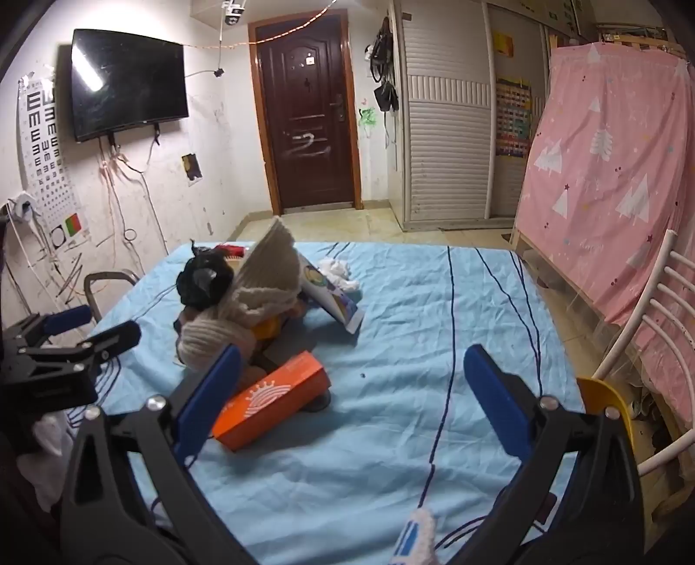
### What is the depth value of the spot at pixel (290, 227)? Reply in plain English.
The spot at pixel (290, 227) sits 7.8 feet from the camera.

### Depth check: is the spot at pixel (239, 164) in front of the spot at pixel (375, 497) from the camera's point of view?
no

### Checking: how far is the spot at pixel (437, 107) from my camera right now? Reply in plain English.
Seen from the camera, the spot at pixel (437, 107) lies at a depth of 5.2 feet.

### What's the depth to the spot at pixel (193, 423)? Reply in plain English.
The spot at pixel (193, 423) is at a depth of 0.2 feet.

